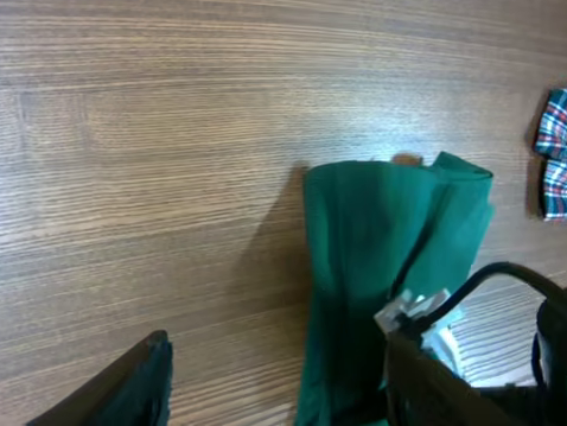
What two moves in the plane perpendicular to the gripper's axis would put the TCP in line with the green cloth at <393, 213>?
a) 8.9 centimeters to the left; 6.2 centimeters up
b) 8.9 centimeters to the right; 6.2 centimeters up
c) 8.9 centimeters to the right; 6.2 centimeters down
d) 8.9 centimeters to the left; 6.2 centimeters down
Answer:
c)
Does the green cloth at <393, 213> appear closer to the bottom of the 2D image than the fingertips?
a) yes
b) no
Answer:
b)
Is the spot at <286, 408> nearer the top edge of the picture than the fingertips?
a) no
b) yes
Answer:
a)
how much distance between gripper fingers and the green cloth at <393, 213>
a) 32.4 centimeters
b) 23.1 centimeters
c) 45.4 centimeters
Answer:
b)
